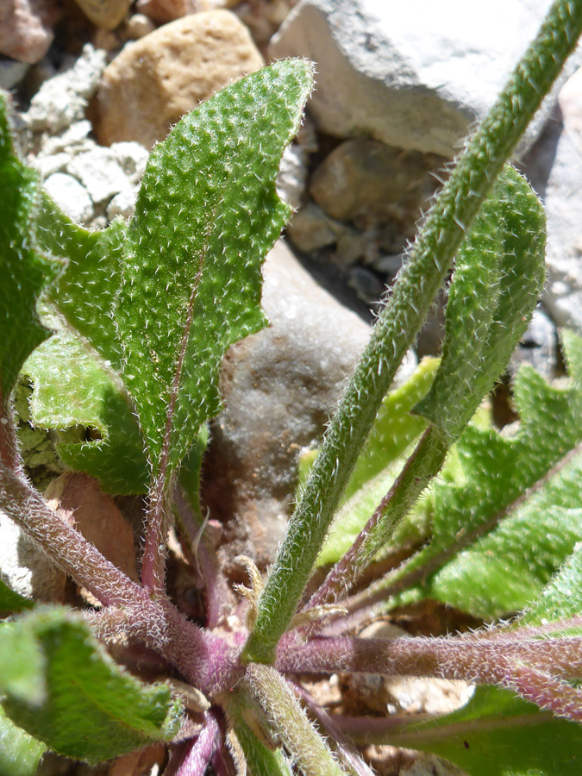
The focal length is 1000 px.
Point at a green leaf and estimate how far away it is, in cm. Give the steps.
Location: (202, 250)
Endpoints: (153, 467), (260, 71)
Size in the image = √((260 - 153)² + (467 - 71)²) = 410 px
Real size ≈ 3.1 cm
Depth = focal length × real size / size in the image = 1000 × 3.1 / 410 = 7.6 cm
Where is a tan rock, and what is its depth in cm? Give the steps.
Location: (172, 76)
Endpoints: (96, 126), (244, 26)
Size in the image = √((244 - 96)² + (126 - 26)²) = 179 px
Real size ≈ 1.9 cm
Depth = focal length × real size / size in the image = 1000 × 1.9 / 179 = 10.6 cm
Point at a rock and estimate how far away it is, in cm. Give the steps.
Location: (278, 404)
Endpoints: (226, 562), (309, 275)
Size in the image = √((309 - 226)² + (562 - 275)²) = 299 px
Real size ≈ 2.8 cm
Depth = focal length × real size / size in the image = 1000 × 2.8 / 299 = 9.4 cm
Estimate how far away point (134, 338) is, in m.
0.075
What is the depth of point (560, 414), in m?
0.089
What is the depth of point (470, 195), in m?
0.060
